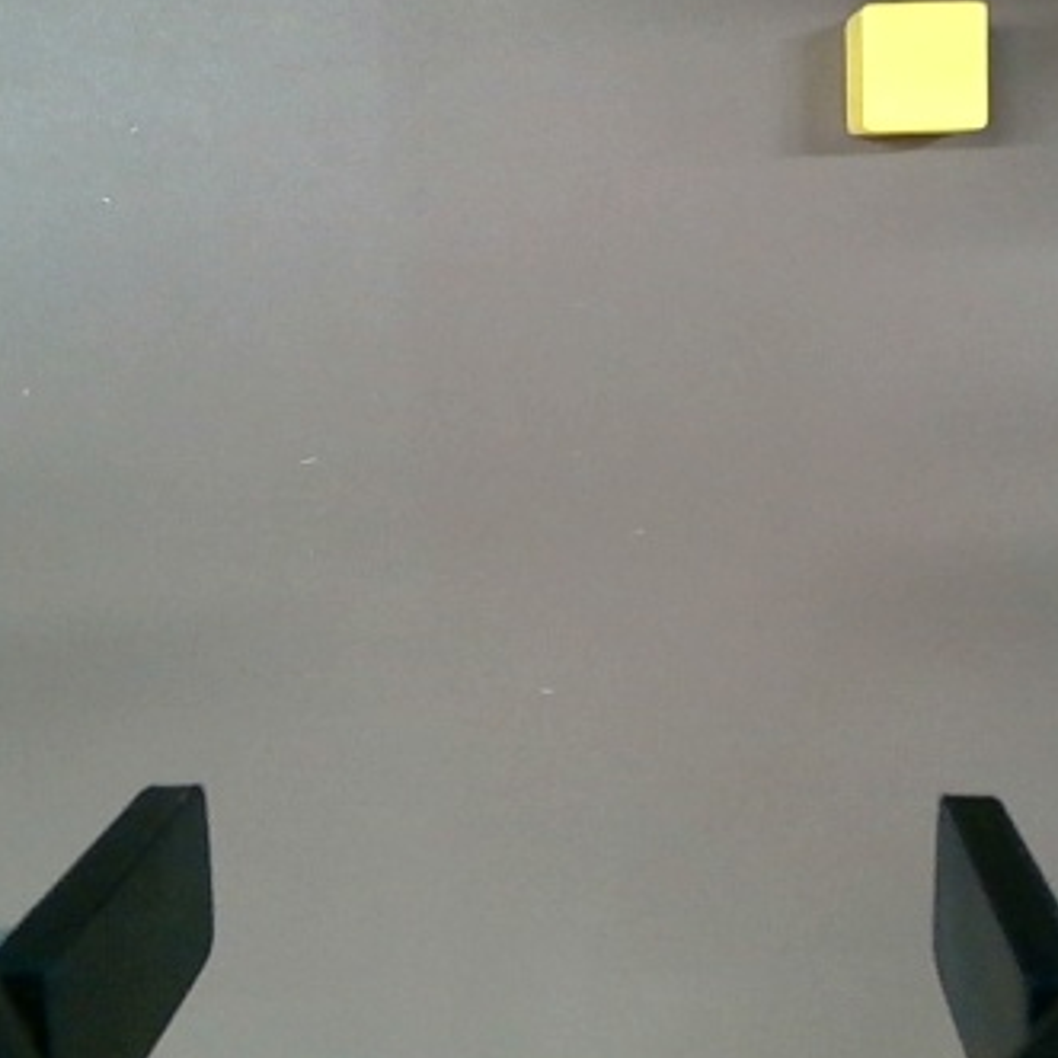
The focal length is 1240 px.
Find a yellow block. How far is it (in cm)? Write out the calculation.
Pixel: (909, 52)
Edges: (848, 68), (986, 68)
Apparent size = 986 - 848 = 138 px
Physical size: about 5.4 cm
Distance from the camera = focal length * physical size / apparent size = 1240 * 5.4 / 138 = 48.5 cm
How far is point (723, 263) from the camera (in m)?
0.547
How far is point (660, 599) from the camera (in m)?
0.570
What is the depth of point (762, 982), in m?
0.599
